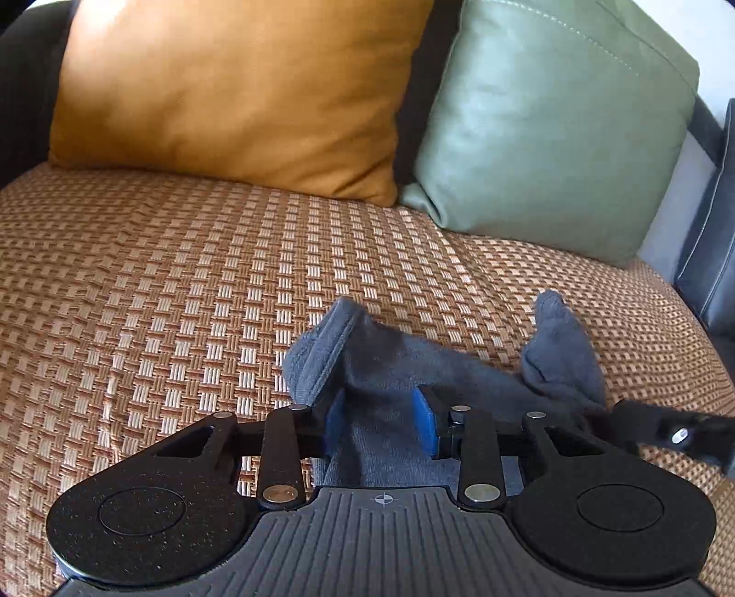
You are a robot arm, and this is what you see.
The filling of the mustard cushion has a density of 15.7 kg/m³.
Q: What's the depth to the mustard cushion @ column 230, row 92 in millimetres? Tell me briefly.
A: It's about 206mm away.
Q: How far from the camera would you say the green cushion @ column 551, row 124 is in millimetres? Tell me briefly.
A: Close to 290mm.
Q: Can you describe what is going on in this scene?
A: A black gripper with blue pads on its fingers is positioned over a crumpled blue-grey cloth item on a woven brown surface. Two cushions, one mustard and one green, rest at the back.
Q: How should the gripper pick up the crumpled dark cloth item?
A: Pinch a raised fold gently between the fingers and lift slowly so the fabric doesn't slip.
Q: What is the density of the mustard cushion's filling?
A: 15.7 kg/m³
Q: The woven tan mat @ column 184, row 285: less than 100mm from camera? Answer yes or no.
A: no
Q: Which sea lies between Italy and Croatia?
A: The Adriatic Sea lies between Italy and Croatia.
